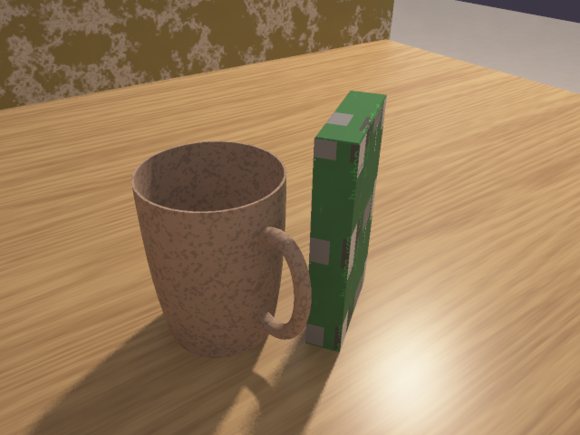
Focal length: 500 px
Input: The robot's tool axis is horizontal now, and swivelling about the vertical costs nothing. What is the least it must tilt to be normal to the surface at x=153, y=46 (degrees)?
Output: approximately 0°
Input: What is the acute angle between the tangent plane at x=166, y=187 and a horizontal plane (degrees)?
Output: approximately 89°
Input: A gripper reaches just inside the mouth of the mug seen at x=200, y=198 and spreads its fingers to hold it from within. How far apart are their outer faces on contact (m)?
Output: approximately 0.089m
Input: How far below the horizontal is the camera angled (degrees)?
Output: approximately 33°
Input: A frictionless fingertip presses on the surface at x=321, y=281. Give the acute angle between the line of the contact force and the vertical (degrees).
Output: approximately 90°
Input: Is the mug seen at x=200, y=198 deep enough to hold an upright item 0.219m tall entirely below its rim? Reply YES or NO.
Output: NO
